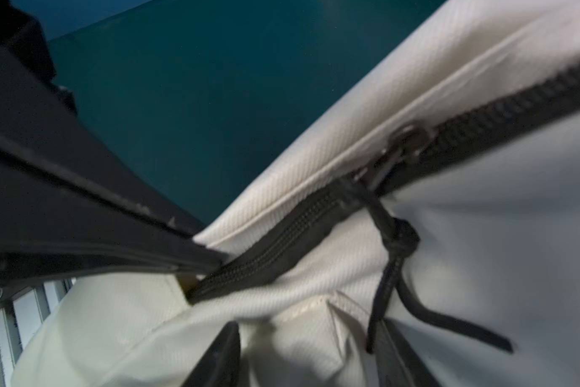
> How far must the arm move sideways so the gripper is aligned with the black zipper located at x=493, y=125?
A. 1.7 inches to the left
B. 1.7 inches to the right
B. 1.7 inches to the right
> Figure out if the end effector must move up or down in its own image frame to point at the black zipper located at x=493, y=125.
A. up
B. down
A. up
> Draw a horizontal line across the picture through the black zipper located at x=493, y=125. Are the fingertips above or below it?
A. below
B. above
A. below
